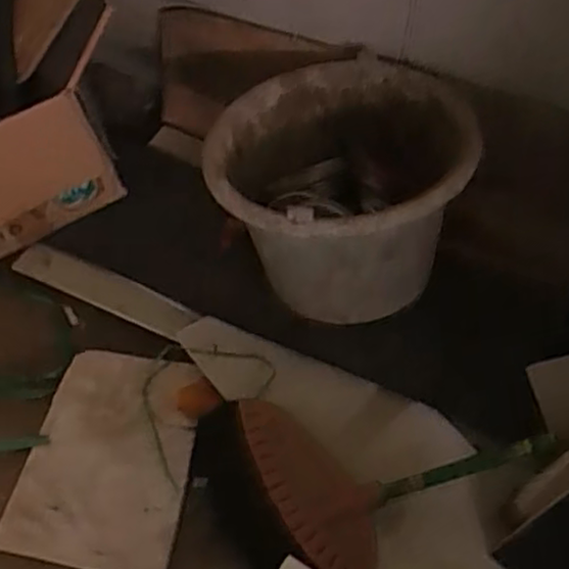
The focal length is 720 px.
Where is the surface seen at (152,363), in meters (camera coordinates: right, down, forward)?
(-0.153, 0.091, 0.845)

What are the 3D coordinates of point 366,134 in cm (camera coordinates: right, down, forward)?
(9.5, -17.4, 83.0)

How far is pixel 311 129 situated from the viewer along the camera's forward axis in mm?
836

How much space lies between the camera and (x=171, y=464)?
2.641 ft

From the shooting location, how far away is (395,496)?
717 millimetres

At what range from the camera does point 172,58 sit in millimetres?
1029

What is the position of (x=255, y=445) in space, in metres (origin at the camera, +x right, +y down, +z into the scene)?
(-0.030, 0.170, 0.767)

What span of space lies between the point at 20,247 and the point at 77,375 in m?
0.19

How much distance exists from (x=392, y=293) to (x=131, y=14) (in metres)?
0.53

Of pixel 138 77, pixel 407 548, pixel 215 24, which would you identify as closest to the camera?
pixel 407 548

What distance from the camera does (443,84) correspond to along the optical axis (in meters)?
0.79

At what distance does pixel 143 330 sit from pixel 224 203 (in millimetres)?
252

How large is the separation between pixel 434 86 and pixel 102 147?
0.40 m

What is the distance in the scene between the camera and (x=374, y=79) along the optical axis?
2.699 feet

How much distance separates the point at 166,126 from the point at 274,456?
1.634 ft

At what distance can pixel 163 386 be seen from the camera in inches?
32.87

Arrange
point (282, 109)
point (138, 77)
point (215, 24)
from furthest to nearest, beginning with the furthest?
point (138, 77) → point (215, 24) → point (282, 109)

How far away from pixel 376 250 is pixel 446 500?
0.26m

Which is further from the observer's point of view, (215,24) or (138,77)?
(138,77)

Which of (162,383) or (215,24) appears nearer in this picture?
(162,383)

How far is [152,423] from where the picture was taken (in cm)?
82.1

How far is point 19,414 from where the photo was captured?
82.1cm

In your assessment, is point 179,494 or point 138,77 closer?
point 179,494
